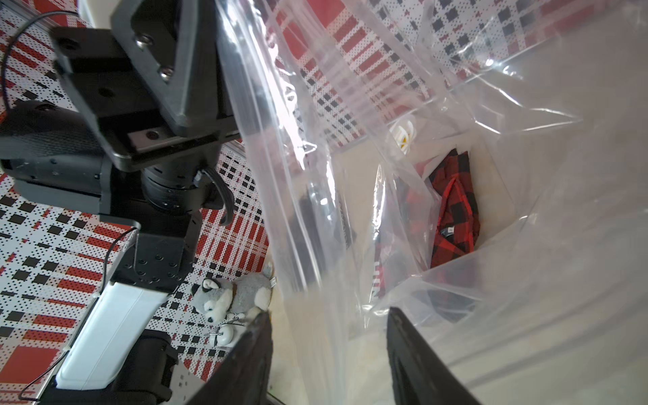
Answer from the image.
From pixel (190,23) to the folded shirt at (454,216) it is 456 millimeters.
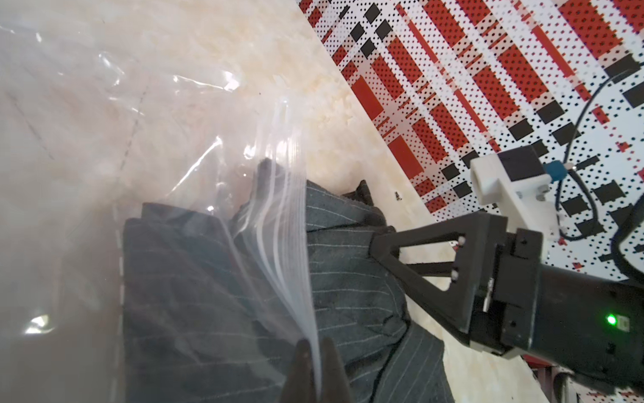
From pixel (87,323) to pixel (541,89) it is 473 millimeters.
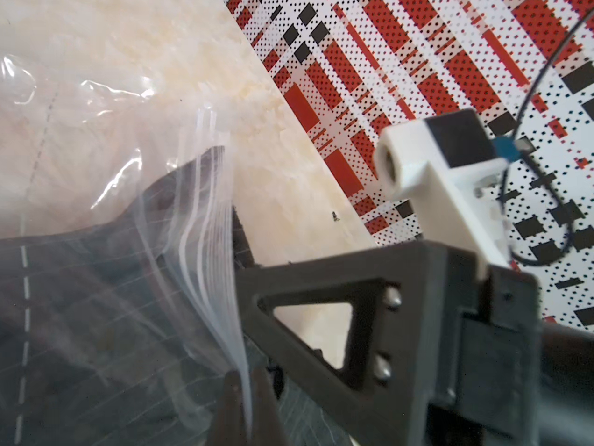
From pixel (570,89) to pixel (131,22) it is 429 millimeters.
